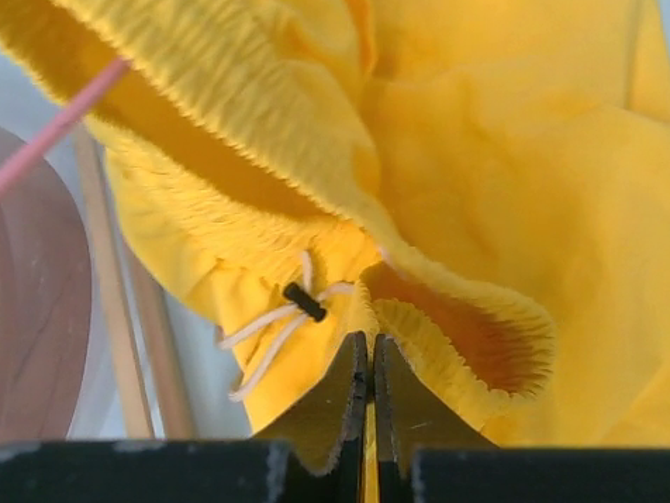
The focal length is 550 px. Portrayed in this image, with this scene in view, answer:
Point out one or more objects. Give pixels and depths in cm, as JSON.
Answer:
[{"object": "white drawstring", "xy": [256, 326], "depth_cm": 26.3}]

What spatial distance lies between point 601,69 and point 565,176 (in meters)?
0.061

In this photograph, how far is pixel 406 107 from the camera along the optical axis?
0.967 ft

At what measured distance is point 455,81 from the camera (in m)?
0.282

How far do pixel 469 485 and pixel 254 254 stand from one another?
21.3cm

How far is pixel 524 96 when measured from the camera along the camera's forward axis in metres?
0.266

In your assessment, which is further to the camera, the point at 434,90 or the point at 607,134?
the point at 434,90

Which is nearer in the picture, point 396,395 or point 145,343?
point 396,395

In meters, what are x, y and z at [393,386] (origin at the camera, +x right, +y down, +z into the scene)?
(0.011, 0.025, 0.101)

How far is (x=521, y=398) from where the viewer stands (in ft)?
0.642

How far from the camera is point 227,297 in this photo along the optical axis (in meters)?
0.256

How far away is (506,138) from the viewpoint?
0.861 feet

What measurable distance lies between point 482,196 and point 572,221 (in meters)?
0.047

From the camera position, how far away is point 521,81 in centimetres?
26.9

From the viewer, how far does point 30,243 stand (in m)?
0.445

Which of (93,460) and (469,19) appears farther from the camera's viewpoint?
(469,19)

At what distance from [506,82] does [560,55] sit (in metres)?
0.029

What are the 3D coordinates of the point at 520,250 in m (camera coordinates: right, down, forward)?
(0.085, -0.001, 0.249)
